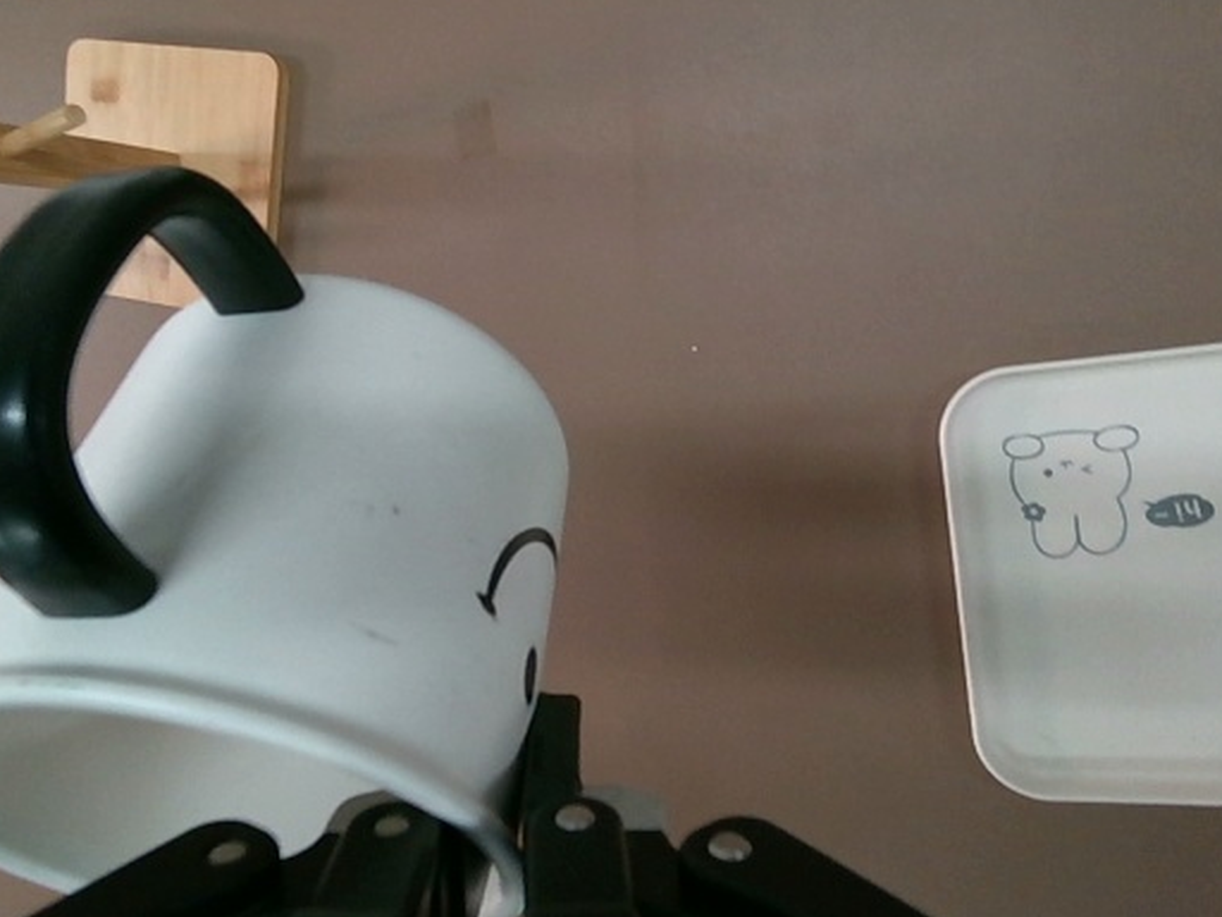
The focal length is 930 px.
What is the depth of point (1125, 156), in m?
0.42
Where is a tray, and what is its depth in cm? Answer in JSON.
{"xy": [1142, 495], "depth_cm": 43.4}
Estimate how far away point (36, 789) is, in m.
0.15
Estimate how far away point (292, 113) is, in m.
0.56
